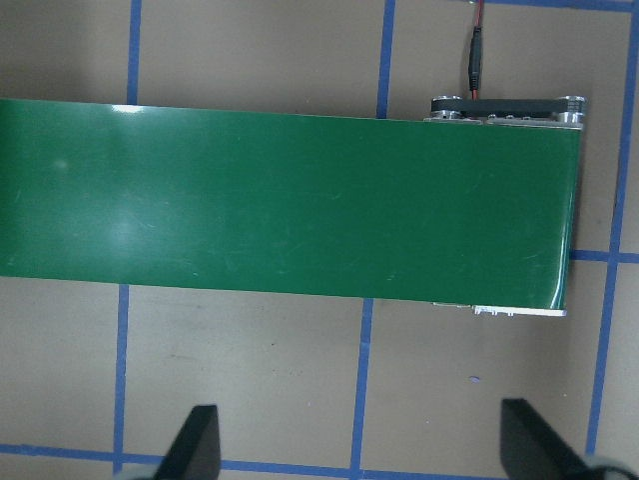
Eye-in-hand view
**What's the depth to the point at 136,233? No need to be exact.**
39 cm

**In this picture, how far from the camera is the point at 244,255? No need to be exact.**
39 cm

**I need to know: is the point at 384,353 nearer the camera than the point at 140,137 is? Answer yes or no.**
No

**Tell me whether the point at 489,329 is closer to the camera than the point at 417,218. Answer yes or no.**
No

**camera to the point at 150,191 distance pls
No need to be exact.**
39 cm

